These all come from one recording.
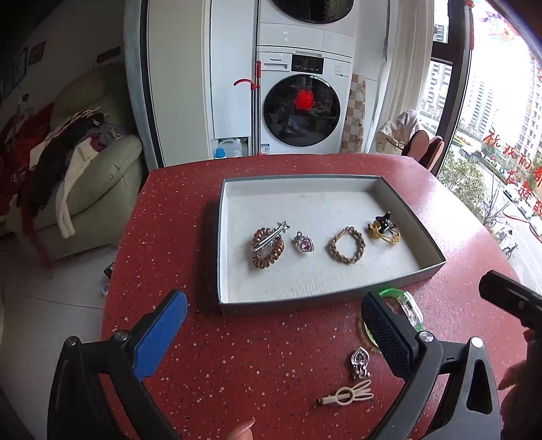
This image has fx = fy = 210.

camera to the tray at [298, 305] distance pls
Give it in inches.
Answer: Somewhere near 7.6 in.
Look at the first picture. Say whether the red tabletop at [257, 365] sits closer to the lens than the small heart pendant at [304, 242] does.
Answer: yes
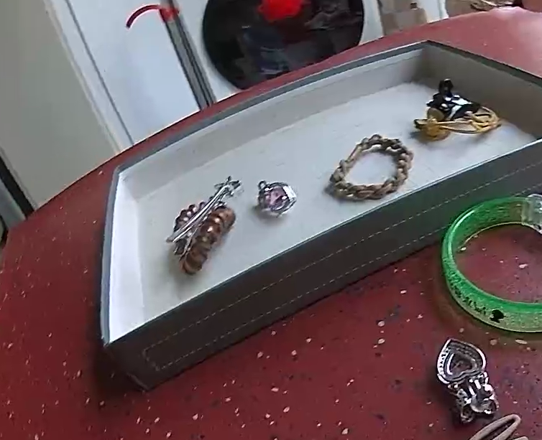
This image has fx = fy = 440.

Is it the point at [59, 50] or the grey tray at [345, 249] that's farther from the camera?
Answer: That would be the point at [59, 50].
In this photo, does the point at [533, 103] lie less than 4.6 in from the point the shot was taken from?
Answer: no
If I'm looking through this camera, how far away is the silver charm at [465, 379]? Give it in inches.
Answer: It's about 5.4 in away.
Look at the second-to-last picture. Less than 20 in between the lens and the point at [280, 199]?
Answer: yes
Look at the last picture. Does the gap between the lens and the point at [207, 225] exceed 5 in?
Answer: yes
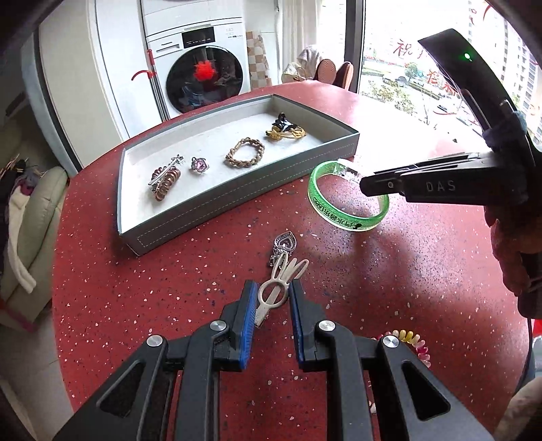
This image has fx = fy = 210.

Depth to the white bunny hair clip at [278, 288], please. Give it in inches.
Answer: It's about 5.1 in away.
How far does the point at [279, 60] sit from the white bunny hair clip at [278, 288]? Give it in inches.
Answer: About 69.3 in apart.
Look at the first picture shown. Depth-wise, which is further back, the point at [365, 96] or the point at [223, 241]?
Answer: The point at [365, 96].
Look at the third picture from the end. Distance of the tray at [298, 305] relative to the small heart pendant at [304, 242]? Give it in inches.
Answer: Estimated: 3.4 in.
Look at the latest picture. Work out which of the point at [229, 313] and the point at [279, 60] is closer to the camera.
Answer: The point at [229, 313], it seems.
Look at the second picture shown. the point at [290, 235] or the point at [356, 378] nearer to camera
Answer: the point at [356, 378]
